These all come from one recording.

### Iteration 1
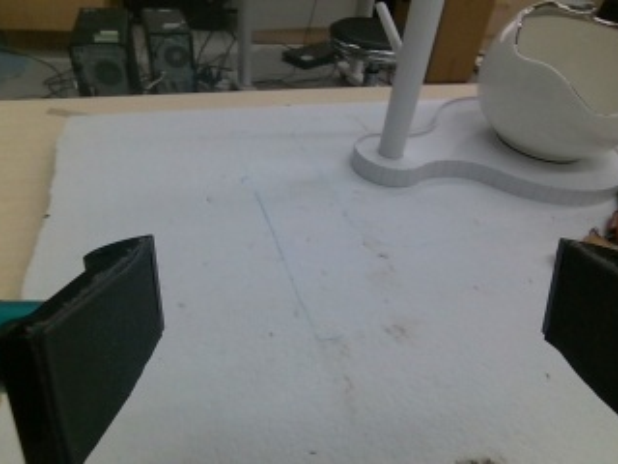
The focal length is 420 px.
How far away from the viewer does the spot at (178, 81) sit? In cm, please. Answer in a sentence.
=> I'd say 159.2 cm.
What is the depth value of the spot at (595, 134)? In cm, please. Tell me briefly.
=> Estimated at 30.0 cm.
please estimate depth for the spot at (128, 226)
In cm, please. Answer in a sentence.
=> It's 25.7 cm away.
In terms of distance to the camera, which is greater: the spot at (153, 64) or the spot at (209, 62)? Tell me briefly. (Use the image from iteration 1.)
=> The spot at (209, 62), I'd say.

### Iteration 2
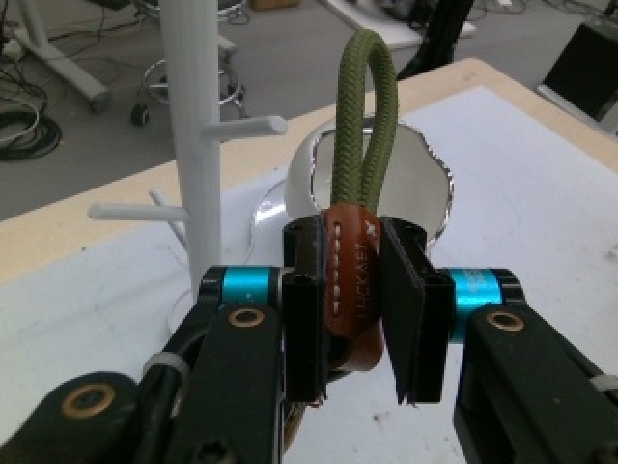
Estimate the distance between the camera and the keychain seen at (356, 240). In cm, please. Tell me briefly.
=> 10.9 cm from the camera.
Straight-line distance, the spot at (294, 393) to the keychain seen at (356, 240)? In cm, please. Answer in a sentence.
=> The distance is about 4.4 cm.
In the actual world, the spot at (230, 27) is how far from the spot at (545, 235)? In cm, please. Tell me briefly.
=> Approximately 195.1 cm.
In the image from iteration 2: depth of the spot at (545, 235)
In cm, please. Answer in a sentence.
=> It's about 45.4 cm away.
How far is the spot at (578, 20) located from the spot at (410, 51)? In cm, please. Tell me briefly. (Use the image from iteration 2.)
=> Approximately 163.5 cm.
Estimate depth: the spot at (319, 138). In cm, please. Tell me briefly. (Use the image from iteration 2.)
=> Approximately 31.6 cm.
